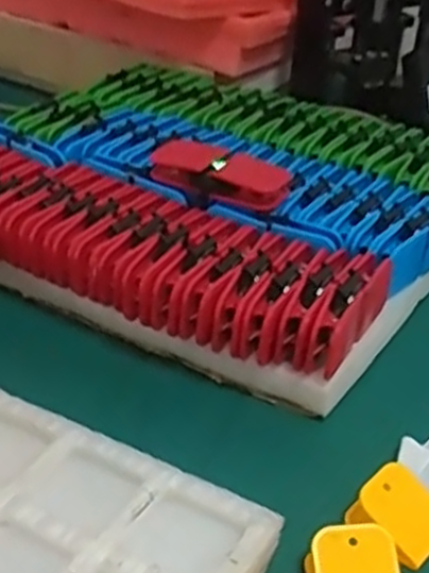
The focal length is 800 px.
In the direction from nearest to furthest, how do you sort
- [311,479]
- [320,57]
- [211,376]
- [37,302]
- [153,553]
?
[153,553]
[311,479]
[211,376]
[37,302]
[320,57]

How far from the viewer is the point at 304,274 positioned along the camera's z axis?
0.572m

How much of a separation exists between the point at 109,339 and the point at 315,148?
276mm

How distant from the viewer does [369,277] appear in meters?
0.570

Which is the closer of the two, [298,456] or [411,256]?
[298,456]

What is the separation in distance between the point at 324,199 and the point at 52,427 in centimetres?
30.8

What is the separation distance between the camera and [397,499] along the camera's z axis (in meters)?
0.463

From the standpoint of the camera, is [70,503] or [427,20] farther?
[427,20]

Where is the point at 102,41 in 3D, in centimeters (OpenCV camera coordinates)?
(-13.3, -28.3, 101.5)

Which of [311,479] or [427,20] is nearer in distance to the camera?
[311,479]

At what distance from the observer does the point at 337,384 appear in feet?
1.817

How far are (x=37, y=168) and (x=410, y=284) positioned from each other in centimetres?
32.6

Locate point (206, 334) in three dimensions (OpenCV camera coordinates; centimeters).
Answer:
(-0.6, 3.5, 56.9)

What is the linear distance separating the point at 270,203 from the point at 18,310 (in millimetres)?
225

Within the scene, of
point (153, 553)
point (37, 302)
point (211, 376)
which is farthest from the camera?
point (37, 302)

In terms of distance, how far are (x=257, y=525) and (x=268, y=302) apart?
0.172m

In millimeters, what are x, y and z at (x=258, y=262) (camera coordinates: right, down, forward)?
(32, -16, 586)

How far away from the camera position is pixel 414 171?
739 millimetres

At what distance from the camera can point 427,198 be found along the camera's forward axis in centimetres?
68.9

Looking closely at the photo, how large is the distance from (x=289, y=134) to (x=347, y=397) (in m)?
0.307

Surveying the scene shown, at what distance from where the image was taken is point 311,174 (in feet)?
2.344

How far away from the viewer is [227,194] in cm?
66.1

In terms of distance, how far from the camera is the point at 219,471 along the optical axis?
53.7 centimetres
